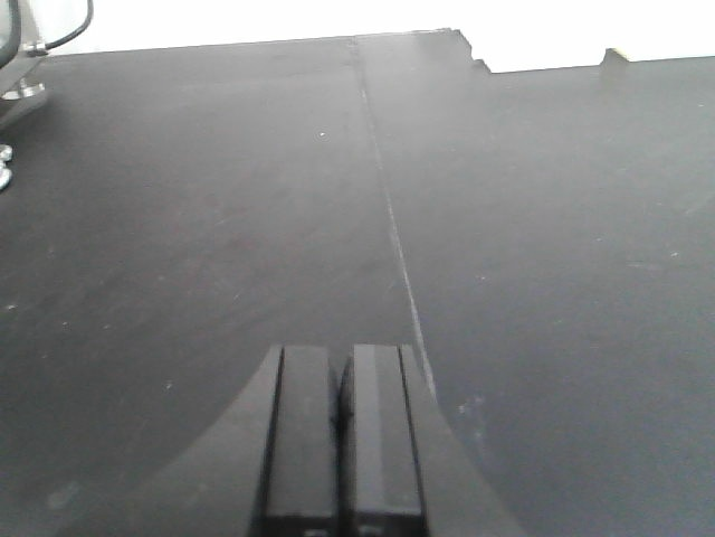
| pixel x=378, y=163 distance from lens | 0.477 metres |
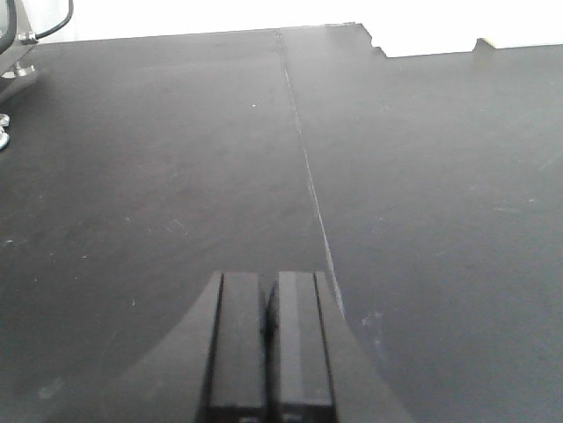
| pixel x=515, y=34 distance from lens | 0.613 metres |
